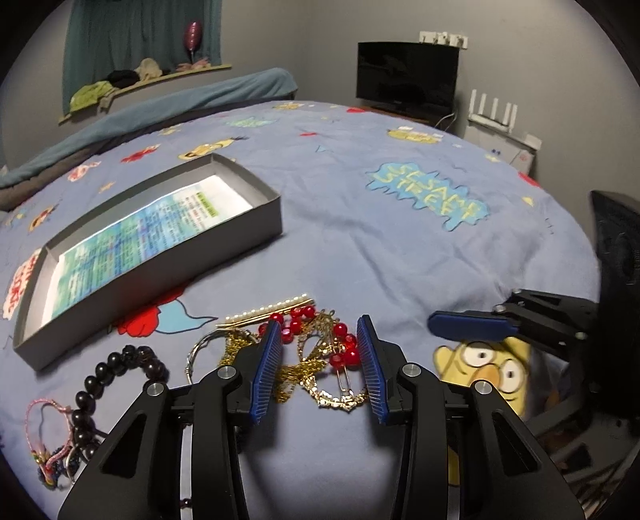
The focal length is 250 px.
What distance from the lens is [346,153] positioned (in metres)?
0.37

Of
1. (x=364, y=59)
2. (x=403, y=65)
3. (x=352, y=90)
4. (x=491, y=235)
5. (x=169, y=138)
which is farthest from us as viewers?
(x=352, y=90)

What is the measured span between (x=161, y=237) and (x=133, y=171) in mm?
361

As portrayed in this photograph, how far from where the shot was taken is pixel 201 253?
16.7 centimetres

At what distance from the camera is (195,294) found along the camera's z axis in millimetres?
164

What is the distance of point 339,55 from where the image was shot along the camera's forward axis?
146.4 cm

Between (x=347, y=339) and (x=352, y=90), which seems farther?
(x=352, y=90)

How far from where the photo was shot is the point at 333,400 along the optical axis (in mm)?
108

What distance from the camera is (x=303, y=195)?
26.1 centimetres

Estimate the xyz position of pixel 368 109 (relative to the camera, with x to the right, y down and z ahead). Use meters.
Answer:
(0.313, -1.018, 1.361)

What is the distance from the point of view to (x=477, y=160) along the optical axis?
0.41 meters

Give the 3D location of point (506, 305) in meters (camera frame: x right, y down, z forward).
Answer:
(0.119, 0.026, 0.123)

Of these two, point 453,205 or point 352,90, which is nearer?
point 453,205

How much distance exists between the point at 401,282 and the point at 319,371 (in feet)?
0.29

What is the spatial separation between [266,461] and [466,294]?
0.17 metres

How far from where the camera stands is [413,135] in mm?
509

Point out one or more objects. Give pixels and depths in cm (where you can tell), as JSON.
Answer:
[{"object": "dark bead bracelet", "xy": [104, 372]}, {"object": "pink cord bracelet", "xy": [44, 432]}, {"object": "white router", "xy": [494, 110], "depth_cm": 87.2}, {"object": "folded blue blanket", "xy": [168, 108], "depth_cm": 75.8}, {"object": "silver hoop", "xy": [198, 352]}, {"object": "grey open box", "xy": [140, 244], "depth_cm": 21.1}]

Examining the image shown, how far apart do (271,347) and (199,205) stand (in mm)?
228
